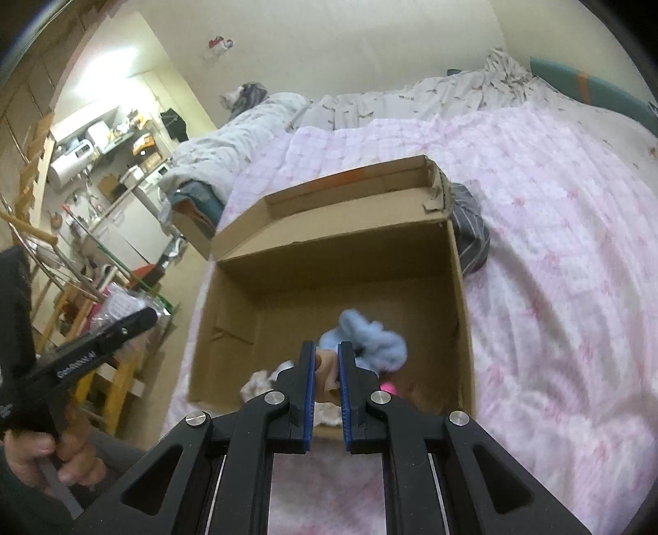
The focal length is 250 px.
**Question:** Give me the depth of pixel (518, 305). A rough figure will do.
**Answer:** Roughly 24 centimetres.

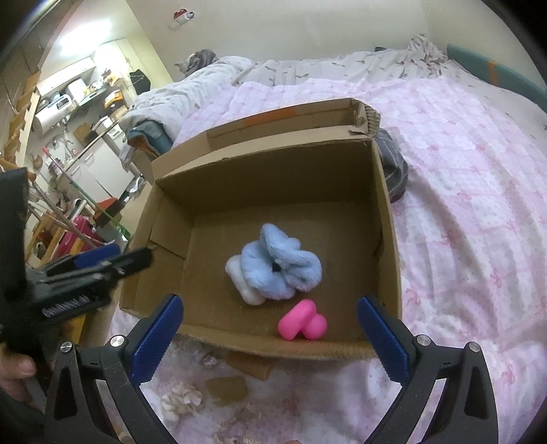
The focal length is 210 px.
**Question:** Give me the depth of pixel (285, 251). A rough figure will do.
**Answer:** Roughly 20 centimetres.

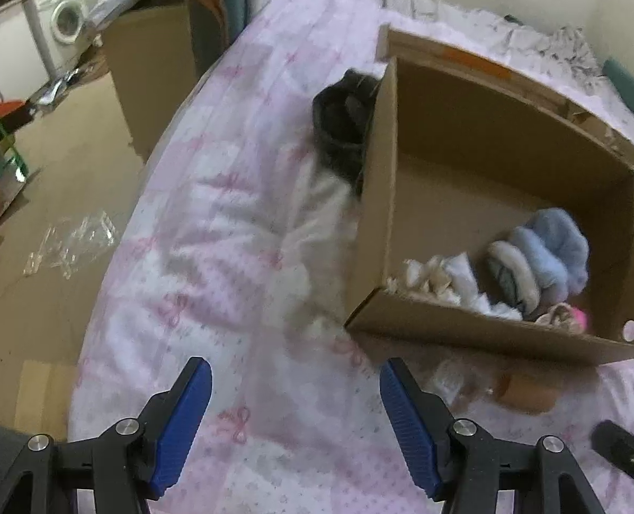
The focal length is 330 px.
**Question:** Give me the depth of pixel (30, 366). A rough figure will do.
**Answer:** Roughly 46 centimetres.

